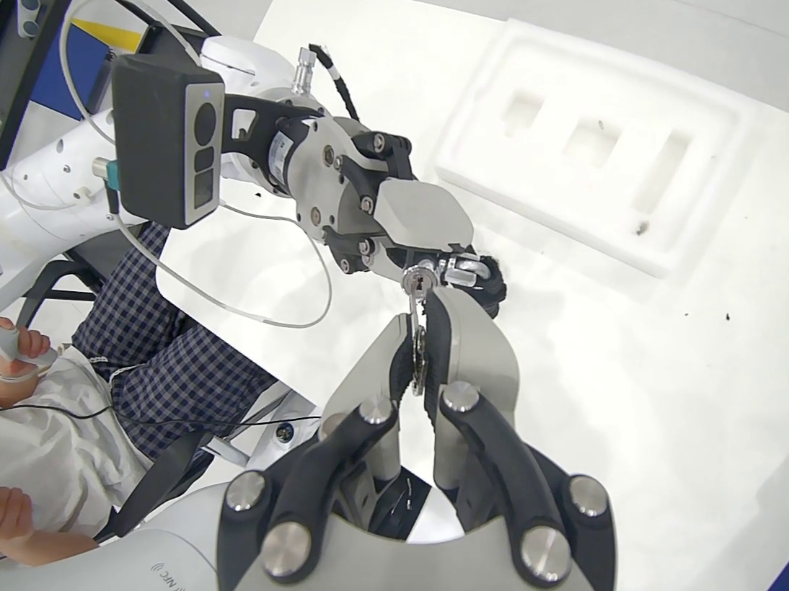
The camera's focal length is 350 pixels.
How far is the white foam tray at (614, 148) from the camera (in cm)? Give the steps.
True size: about 31.5 cm
Edges: (470, 82), (719, 195)
Apparent size = sqrt((719 - 470)^2 + (195 - 82)^2) = 273 px
Distance = focal length * true size / apparent size = 350 * 31.5 / 273 = 40.4 cm
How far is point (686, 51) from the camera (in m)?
0.90
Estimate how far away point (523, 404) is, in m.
0.43
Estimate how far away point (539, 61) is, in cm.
40.5
